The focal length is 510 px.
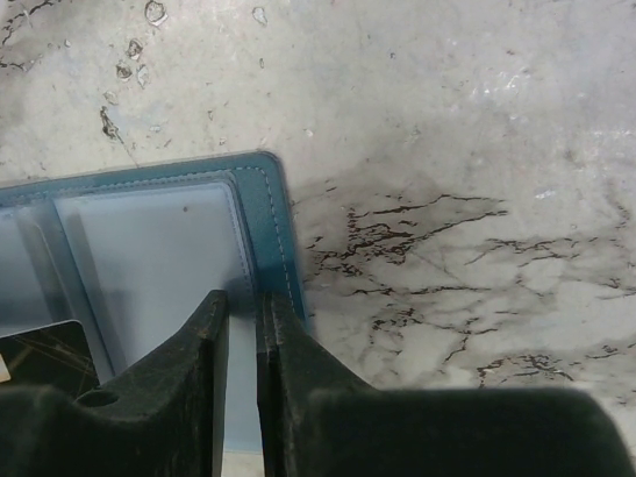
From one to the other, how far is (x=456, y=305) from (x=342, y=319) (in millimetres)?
33

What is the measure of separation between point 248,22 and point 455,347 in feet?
0.34

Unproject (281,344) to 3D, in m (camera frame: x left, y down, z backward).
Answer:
(0.007, 0.021, -0.099)

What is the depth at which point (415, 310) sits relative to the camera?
14.7 cm

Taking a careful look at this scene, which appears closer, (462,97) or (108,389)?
(108,389)

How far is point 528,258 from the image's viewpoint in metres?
0.13

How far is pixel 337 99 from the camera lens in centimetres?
12.6

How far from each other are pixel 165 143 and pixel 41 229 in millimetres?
55

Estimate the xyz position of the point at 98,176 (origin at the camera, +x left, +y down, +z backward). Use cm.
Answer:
(6.8, -1.9, -15.0)

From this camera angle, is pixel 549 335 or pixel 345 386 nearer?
pixel 345 386

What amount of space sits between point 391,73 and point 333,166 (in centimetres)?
2.7

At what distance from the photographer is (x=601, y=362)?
14.1 cm

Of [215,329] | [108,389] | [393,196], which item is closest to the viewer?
[108,389]

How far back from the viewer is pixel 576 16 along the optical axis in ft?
0.36

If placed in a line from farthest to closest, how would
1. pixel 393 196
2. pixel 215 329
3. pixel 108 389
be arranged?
pixel 393 196 → pixel 215 329 → pixel 108 389

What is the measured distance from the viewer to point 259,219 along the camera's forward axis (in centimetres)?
14.2

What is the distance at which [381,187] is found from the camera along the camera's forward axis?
13.3cm

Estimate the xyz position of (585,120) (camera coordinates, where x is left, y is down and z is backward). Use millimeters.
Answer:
(-59, -26, -117)

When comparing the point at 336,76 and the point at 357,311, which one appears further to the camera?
the point at 357,311

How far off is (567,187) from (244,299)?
0.09 meters

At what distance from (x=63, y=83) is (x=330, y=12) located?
0.08m

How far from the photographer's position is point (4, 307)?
17.0 centimetres

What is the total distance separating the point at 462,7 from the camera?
112mm
